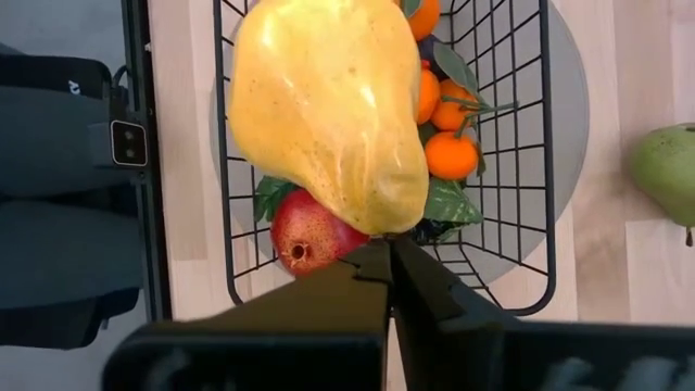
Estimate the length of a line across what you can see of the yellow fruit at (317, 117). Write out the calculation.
Physical span ≈ 6.8 cm
Endpoints: (229, 117), (415, 117)
Span in the image = 415 - 229 = 186 px
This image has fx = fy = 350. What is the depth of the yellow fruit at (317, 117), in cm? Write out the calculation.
Depth = focal length * physical span / span in the image = 350 * 6.8 / 186 = 12.8 cm
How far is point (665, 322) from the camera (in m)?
0.334
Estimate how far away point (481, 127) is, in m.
0.348
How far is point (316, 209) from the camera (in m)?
0.260
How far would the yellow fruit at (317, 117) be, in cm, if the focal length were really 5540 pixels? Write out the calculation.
Depth = focal length * physical span / span in the image = 5540 * 6.8 / 186 = 202.5 cm
